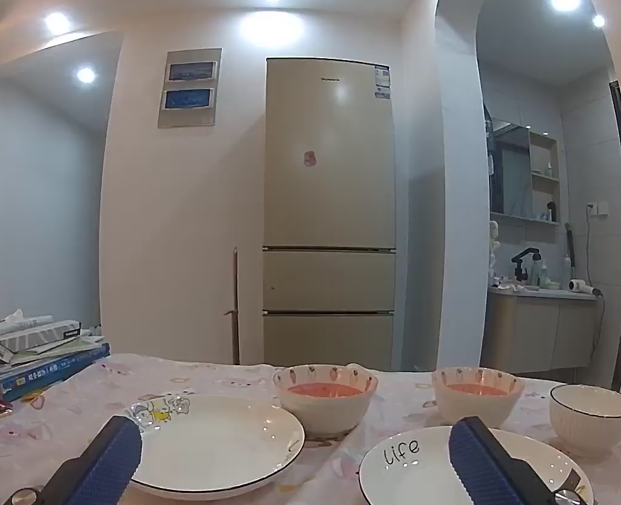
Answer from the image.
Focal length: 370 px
For this image, determine the depth of the surface at [235, 127]. I need it in m. Number only.
1.92
Give the depth of the surface at [337, 112] relative to the camera. I need it in m. Number only.
1.46
Distance from camera: which is greater, the surface at [62, 398] or the surface at [19, 303]?
surface at [19, 303]
From the camera's point of view, is the surface at [199, 0] or the surface at [498, 65] farther away?
surface at [498, 65]
Quick one: depth of the surface at [430, 74]? I need it in m. Number only.
1.67
Work out how far the surface at [62, 398] is from the surface at [498, 65]. I need it in m. Number only.
2.82
